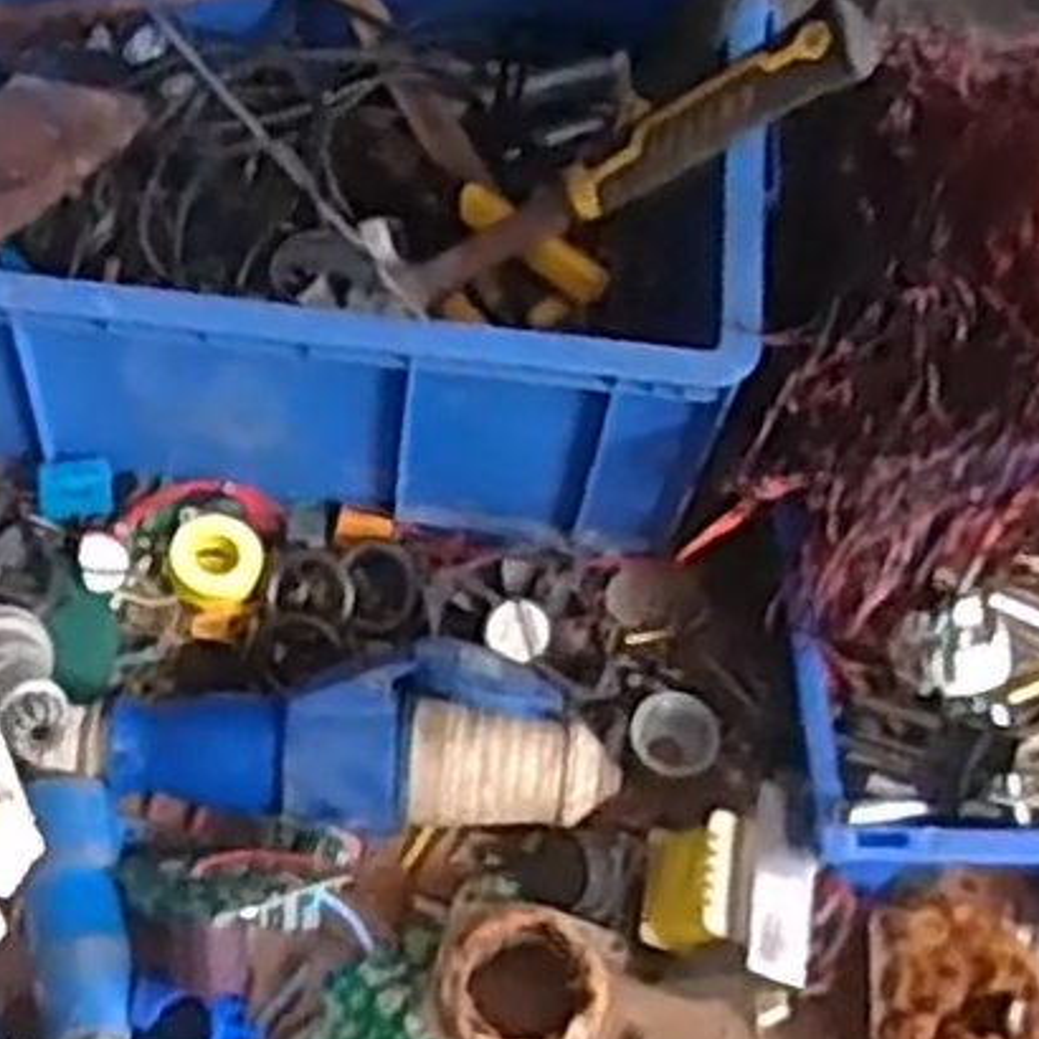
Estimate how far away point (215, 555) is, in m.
0.865
